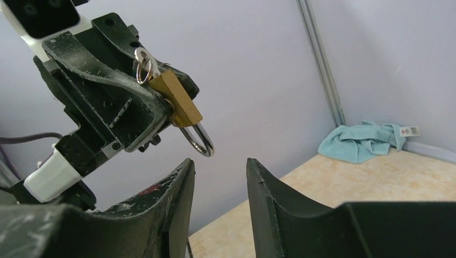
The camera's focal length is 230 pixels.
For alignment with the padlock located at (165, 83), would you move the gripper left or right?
left
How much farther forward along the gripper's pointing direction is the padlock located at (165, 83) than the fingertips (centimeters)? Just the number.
1.4
